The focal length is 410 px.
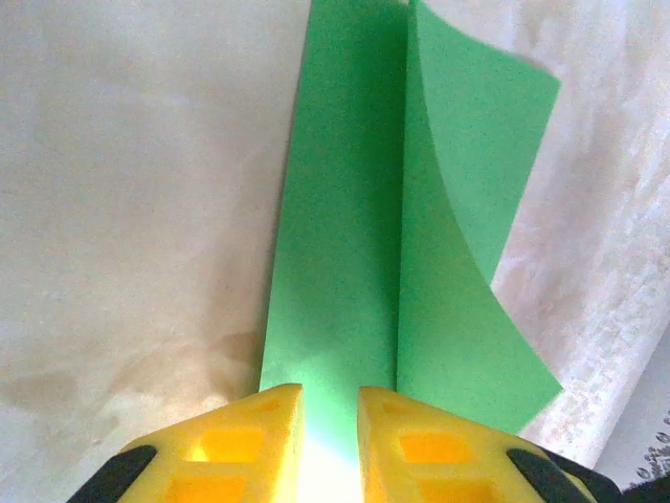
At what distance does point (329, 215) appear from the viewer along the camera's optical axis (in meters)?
0.090

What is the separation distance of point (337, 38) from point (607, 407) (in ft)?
1.689

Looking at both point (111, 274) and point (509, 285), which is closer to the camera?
point (111, 274)

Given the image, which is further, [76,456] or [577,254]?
[577,254]

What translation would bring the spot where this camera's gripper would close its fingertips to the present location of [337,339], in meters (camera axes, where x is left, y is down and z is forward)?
(-0.001, -0.014, 0.006)

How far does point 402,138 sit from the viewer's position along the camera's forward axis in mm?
95

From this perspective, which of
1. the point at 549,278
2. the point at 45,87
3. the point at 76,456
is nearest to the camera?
the point at 45,87

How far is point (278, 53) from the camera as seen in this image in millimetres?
72

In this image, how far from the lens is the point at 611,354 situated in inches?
13.82

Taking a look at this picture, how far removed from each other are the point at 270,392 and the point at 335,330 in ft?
0.074

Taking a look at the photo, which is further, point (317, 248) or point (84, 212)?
point (317, 248)

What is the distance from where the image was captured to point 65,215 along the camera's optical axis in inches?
2.39

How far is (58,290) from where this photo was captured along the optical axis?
0.064 m

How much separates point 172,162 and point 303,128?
0.085ft

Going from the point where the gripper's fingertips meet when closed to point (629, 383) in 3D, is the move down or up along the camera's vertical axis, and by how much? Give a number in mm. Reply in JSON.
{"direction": "down", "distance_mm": 116}

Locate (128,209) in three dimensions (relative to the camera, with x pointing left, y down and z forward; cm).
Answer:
(3.2, -0.7, 6.6)

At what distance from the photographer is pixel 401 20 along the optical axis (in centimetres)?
8.5

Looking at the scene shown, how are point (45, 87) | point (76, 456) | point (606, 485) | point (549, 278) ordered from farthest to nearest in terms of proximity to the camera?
point (549, 278), point (606, 485), point (76, 456), point (45, 87)

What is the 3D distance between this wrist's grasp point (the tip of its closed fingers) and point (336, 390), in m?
0.012

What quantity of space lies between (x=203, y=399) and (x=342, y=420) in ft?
0.135

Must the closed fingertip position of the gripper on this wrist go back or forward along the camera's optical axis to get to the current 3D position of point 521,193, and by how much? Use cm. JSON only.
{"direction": "forward", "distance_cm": 5.1}

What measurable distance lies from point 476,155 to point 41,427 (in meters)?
0.120

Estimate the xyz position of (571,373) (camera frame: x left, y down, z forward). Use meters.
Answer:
(-0.169, 0.082, 0.284)

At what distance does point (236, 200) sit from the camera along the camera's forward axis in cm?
7.7

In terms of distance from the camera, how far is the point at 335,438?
116mm

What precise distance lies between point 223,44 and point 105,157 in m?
0.026

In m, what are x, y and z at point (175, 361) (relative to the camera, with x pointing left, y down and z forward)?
(0.030, 0.021, 0.081)
